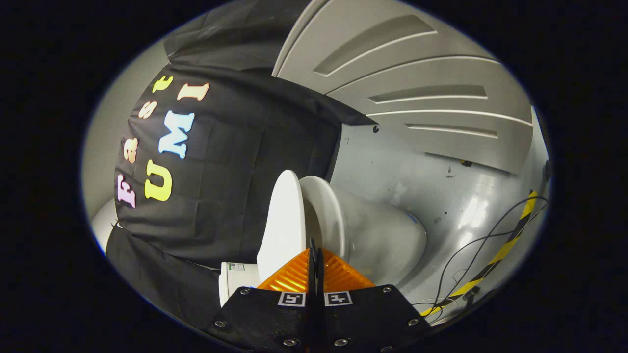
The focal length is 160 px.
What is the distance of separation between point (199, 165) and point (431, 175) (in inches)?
46.61

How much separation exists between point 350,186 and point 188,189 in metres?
1.019

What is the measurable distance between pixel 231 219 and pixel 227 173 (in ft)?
1.134

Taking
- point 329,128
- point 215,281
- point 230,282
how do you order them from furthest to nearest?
1. point 329,128
2. point 215,281
3. point 230,282

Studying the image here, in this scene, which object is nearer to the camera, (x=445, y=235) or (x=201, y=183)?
(x=445, y=235)

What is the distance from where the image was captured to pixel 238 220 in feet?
3.051

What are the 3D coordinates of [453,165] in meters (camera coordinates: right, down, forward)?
(0.393, -0.057, 0.347)

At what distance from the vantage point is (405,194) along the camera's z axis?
0.504 metres

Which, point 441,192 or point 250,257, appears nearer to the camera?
point 441,192

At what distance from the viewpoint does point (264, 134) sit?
94.4 cm

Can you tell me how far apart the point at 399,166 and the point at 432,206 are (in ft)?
0.777

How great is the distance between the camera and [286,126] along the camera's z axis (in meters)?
0.991

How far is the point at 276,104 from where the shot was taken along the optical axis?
933mm

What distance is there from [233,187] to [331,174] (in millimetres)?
657

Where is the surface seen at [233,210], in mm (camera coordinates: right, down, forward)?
(-548, 200, 919)

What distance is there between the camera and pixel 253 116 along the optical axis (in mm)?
891

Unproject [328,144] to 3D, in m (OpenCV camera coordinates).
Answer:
(0.069, -0.318, 1.136)

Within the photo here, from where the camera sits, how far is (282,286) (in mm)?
83

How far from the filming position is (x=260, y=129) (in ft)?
3.042

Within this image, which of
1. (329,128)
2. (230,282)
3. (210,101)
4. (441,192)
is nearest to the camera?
(230,282)

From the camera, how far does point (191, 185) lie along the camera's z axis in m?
0.800

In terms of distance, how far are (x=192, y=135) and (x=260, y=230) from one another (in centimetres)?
86.0

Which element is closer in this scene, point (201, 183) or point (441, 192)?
point (441, 192)
